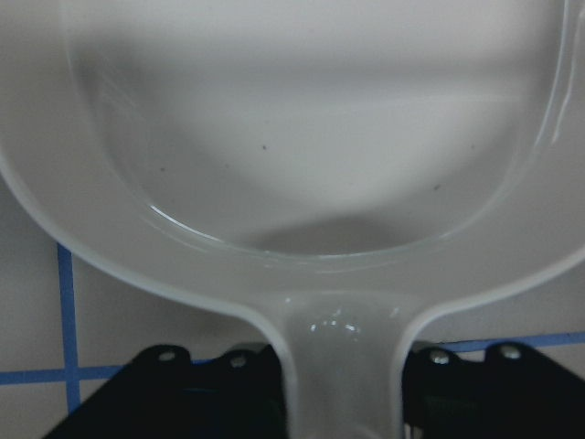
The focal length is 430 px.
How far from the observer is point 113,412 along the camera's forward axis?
0.09 meters

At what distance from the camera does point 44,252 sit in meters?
0.32

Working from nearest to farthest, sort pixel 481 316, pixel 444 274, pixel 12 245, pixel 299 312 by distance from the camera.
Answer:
pixel 299 312, pixel 444 274, pixel 12 245, pixel 481 316

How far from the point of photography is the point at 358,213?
0.599ft

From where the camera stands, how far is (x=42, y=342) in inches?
12.69

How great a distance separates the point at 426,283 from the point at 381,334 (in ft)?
0.12

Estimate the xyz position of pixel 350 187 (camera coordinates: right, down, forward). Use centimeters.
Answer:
(2.2, -1.3, 18.2)

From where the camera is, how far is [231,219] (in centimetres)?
18.0

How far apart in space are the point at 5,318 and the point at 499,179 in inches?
13.65

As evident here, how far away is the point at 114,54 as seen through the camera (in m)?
0.17

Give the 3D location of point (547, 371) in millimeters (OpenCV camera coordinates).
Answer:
(57, 35, 98)

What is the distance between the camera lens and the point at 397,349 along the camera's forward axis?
0.374 ft

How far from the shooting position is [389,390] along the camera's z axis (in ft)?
0.36

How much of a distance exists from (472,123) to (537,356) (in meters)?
0.11

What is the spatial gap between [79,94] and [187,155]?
0.160 feet

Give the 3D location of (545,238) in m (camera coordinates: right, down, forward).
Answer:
(0.090, 0.007, 0.156)

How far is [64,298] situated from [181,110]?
0.721 feet

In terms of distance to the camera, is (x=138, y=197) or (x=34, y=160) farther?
(x=138, y=197)

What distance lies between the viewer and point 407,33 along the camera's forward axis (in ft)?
0.57

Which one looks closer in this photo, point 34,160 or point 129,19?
point 34,160

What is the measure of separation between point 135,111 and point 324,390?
0.13 meters

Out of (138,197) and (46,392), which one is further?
(46,392)

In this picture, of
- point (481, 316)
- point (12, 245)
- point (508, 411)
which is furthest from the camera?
point (481, 316)
